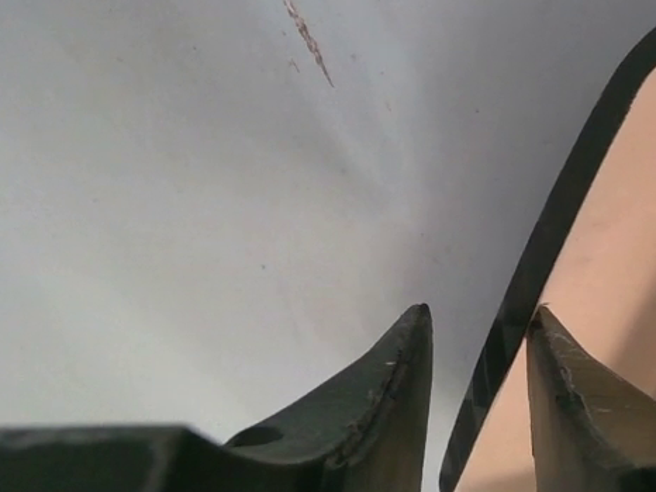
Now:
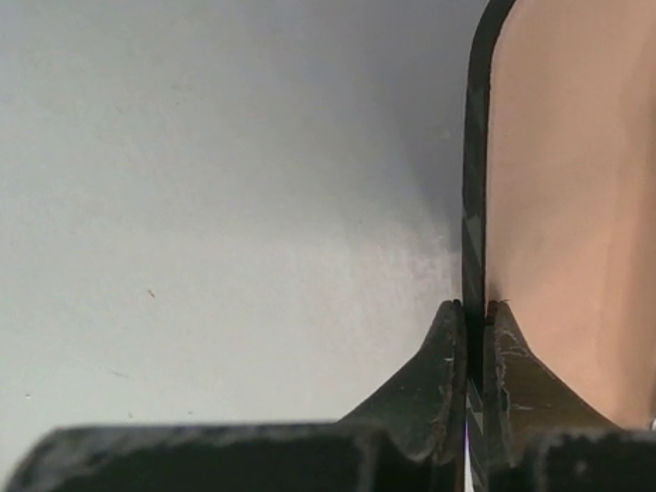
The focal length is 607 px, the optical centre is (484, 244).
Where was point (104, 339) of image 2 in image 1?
out of view
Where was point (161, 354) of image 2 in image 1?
out of view
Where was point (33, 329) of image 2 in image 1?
out of view
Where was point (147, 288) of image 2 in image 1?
out of view
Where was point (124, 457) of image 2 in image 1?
on the gripper
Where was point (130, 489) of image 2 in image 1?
on the gripper
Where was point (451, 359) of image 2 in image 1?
on the gripper
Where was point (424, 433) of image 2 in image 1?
on the gripper
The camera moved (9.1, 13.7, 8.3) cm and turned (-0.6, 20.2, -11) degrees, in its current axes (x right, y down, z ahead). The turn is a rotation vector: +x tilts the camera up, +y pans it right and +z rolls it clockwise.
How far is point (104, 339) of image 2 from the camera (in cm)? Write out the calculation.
Match in image 1: out of view, so can't triangulate
Depth ≈ 17.9 cm
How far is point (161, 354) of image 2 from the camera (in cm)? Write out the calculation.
Match in image 1: out of view, so can't triangulate
Depth ≈ 18.3 cm
